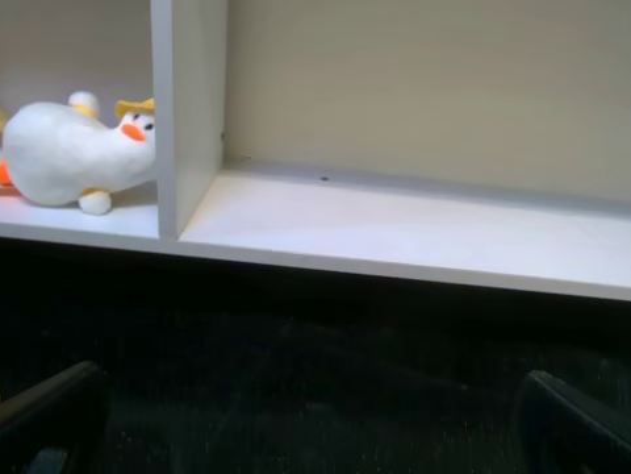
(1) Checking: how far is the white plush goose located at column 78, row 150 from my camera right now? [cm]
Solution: 30.1 cm
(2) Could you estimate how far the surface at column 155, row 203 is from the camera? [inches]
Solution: 13.7 in
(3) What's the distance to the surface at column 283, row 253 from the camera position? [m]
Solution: 0.313 m
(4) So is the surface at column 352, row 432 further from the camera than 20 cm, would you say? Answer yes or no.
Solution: Yes
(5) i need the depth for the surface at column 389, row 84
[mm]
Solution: 443 mm
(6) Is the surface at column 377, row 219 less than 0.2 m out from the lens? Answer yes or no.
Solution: No
